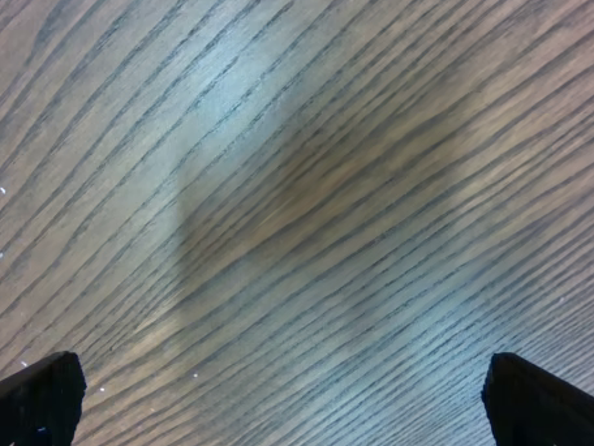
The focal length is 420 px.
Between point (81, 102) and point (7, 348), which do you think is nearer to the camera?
point (81, 102)

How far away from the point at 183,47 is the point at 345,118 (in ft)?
0.227

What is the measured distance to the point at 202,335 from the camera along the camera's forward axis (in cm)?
19.0

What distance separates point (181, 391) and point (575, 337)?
0.591 ft

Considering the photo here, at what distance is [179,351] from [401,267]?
0.352 feet

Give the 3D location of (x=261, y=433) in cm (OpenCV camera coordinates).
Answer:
(-1.7, 10.1, 20.2)

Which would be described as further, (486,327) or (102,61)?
(486,327)

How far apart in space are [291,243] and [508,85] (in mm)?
106

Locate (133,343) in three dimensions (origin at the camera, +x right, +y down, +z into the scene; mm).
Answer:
(-76, 56, 191)

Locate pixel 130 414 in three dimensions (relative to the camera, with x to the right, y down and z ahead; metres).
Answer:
(-0.080, 0.092, 0.200)

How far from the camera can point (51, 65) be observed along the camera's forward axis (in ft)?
0.534

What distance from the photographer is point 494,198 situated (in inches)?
6.97

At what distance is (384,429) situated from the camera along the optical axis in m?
0.202

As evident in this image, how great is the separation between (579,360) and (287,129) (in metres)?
0.166

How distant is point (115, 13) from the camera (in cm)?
15.9

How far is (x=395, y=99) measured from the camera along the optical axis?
167 millimetres

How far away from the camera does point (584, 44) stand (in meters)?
0.164

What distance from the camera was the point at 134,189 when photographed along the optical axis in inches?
6.88

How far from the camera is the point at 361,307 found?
0.188 m

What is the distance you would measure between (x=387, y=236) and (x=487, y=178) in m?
0.047

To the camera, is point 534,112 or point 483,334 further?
point 483,334
